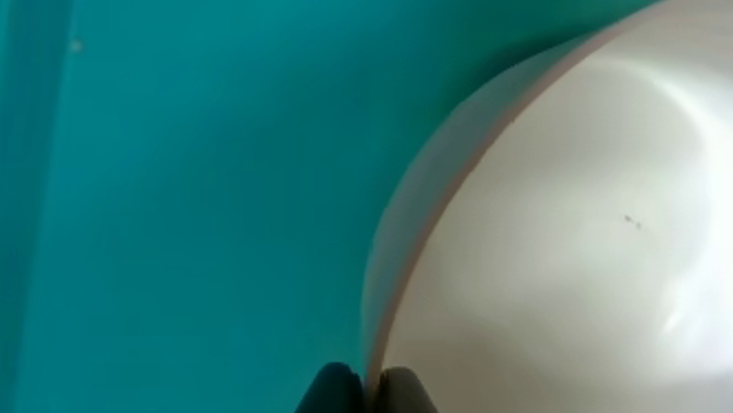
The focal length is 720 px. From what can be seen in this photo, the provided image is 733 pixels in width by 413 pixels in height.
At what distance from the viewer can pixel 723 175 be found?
13.9cm

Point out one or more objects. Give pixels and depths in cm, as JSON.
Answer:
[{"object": "small white bowl", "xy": [725, 257], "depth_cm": 14.2}]

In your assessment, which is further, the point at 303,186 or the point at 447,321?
the point at 303,186

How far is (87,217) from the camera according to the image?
0.21m

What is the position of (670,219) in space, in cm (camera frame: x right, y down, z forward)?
(6.0, 0.2, 14.2)

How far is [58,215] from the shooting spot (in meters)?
0.21

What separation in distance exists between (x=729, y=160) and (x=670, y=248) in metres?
0.02

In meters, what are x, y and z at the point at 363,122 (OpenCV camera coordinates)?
(-0.001, -0.022, 0.189)

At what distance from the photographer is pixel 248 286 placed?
0.20 meters

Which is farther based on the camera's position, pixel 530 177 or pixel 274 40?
pixel 274 40

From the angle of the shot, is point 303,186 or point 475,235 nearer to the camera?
point 475,235

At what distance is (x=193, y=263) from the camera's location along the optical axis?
206 mm

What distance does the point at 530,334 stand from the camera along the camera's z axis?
14.5cm

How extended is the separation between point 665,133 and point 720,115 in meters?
0.01

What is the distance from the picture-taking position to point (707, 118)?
13.5 cm

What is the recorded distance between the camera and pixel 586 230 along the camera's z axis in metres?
0.14

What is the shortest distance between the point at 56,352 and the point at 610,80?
0.582 ft

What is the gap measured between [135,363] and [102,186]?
0.174ft
